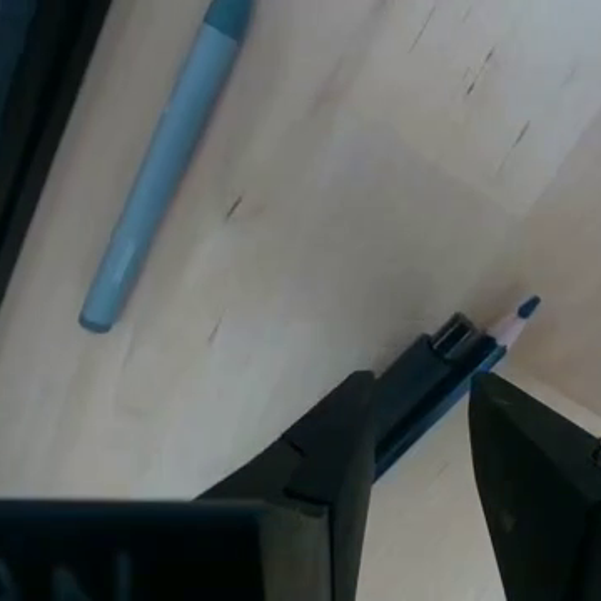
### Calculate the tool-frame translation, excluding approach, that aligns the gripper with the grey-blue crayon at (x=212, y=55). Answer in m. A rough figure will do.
Just 0.04 m to the left and 0.07 m up.

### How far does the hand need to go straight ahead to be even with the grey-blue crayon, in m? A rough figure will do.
Still 0.02 m.

